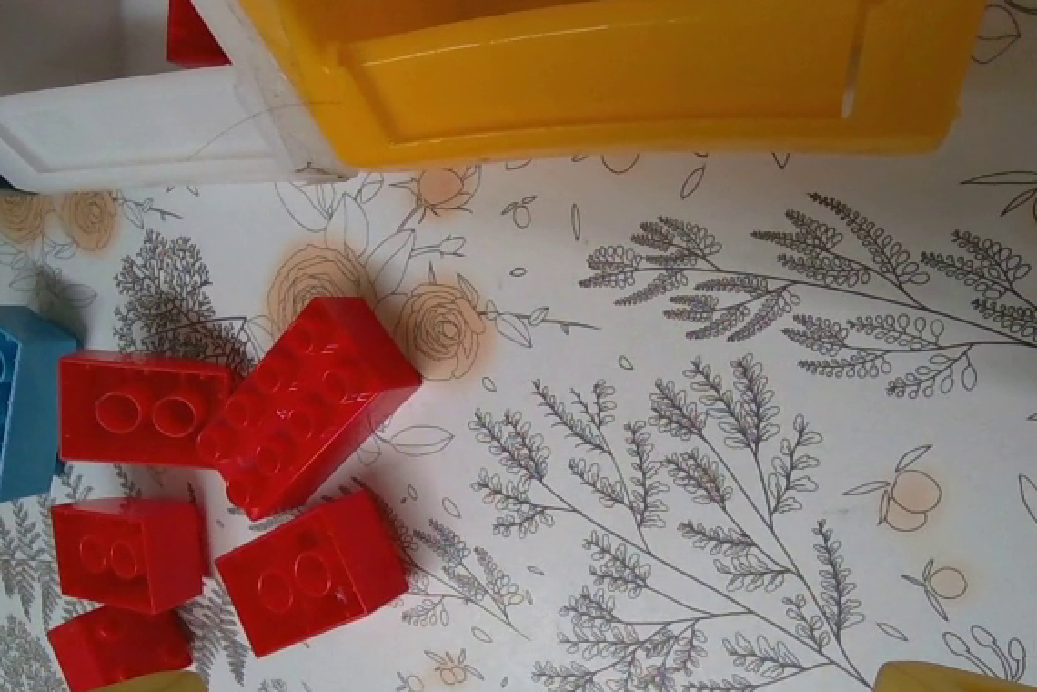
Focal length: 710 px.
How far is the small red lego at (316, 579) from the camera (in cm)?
19.5
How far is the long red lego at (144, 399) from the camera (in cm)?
21.9
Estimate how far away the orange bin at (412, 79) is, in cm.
12.5
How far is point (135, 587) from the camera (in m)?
0.229
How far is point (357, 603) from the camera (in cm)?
18.9
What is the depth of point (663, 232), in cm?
16.3
